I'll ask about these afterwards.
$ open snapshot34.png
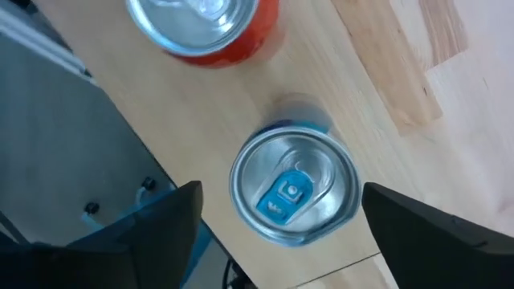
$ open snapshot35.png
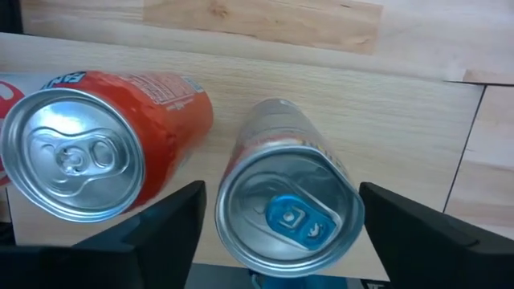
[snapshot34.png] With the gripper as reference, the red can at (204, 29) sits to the left.
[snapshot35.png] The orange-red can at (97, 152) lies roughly 7.4 cm from the fingertips.
